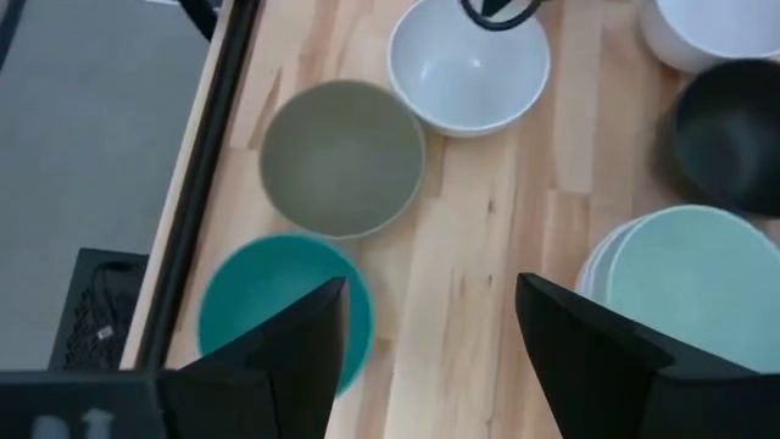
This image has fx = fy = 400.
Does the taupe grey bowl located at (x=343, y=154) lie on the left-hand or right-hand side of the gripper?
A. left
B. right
A

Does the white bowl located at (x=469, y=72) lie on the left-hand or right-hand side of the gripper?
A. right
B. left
A

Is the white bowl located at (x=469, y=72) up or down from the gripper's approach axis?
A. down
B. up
B

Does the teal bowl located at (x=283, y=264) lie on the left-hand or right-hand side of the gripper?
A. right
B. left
B

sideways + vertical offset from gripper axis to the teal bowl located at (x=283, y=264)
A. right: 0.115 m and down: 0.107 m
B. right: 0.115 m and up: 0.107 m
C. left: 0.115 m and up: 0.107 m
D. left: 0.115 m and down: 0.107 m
D

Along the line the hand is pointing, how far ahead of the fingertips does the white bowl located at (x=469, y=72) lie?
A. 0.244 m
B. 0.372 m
B

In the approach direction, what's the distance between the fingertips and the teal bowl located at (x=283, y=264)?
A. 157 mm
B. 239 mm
B

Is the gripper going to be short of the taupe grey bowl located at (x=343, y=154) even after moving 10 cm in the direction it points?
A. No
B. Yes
B

